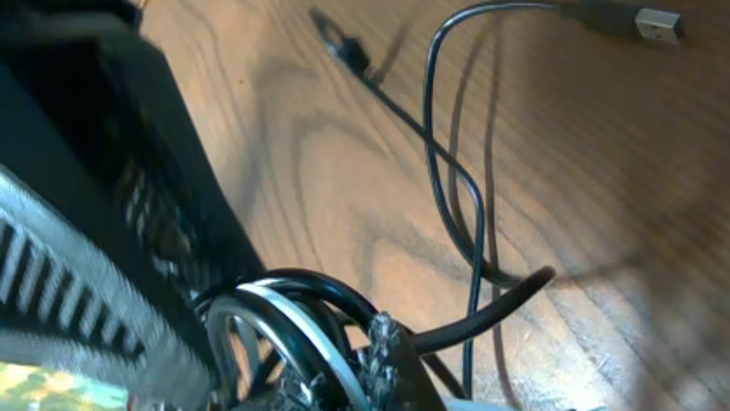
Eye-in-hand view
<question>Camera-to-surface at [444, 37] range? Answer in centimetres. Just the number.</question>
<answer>26.9</answer>
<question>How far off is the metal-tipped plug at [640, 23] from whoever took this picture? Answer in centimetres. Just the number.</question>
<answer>19.1</answer>
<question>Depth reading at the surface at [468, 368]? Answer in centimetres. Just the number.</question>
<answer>21.7</answer>
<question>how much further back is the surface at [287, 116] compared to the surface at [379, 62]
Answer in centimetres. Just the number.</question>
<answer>7.4</answer>
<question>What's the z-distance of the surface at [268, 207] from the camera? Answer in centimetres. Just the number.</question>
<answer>37.3</answer>
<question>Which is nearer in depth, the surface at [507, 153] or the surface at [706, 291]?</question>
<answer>surface at [706, 291]</answer>
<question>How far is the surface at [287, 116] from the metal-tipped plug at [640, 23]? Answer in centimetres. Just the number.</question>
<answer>23.9</answer>
